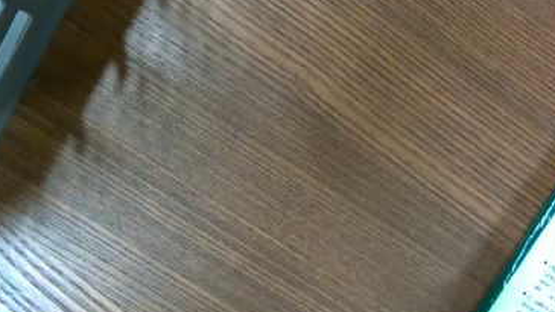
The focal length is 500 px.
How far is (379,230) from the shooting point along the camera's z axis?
0.21m

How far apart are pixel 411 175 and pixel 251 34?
90 mm

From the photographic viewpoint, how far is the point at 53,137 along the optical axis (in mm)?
210

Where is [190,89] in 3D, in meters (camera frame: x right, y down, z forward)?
(-0.037, -0.028, 0.209)

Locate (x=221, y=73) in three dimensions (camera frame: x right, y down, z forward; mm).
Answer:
(-24, -34, 209)

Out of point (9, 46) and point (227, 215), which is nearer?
point (9, 46)

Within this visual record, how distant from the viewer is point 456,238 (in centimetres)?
21.0

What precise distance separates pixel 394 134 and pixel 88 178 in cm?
13.2

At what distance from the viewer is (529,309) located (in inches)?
7.86

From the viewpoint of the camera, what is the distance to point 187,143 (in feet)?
0.69

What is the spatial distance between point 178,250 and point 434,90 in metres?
0.13

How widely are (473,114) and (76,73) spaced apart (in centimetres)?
16.9

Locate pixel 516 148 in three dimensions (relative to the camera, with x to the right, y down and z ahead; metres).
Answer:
(0.100, -0.003, 0.209)

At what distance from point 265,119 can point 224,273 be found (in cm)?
6.8

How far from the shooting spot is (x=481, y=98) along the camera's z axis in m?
0.21

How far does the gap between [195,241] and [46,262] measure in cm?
6.7

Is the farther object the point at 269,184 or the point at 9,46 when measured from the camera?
the point at 269,184

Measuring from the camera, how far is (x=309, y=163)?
0.21m

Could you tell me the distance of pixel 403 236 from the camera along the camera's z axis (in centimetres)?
21.0

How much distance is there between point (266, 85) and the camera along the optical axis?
0.686ft
